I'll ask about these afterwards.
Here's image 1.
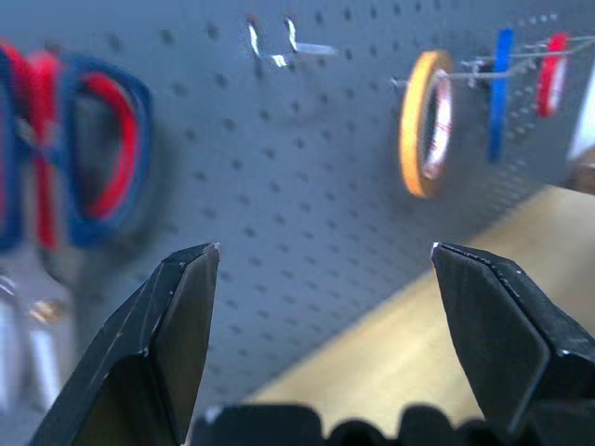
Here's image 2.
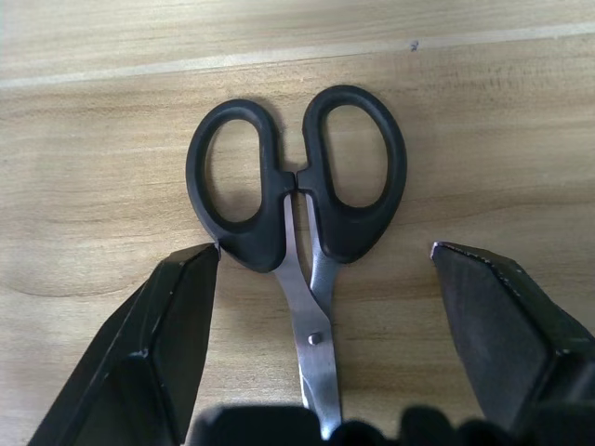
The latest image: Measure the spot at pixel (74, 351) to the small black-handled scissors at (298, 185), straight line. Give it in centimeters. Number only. 8.9
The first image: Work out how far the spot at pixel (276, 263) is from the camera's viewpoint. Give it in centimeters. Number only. 30.2
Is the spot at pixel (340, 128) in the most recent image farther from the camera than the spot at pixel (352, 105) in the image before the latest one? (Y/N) N.
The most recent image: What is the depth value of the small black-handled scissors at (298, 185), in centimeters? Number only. 11.1
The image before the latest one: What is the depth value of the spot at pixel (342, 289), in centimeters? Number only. 36.8
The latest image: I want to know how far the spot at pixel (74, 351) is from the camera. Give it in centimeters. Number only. 11.7
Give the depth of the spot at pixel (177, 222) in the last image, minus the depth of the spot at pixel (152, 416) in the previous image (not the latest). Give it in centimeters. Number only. 5.4
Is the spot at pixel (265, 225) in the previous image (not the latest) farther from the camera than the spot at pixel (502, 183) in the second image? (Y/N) Y.
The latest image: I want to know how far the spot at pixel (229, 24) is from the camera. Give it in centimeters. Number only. 12.9
